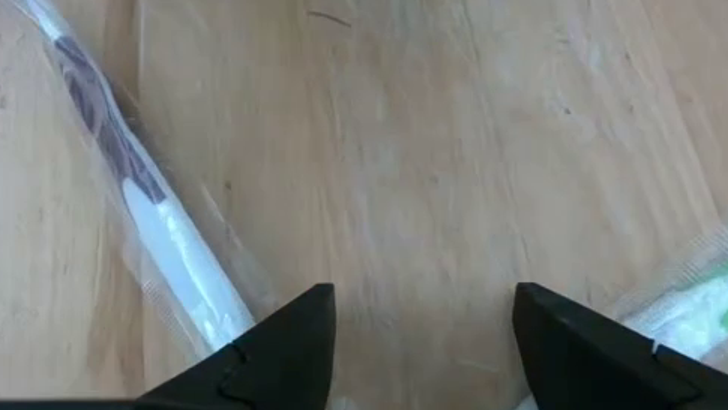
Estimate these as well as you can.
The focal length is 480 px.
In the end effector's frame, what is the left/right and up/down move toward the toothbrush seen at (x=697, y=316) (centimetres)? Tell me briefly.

That's 6.0 cm to the right and 0.2 cm down.

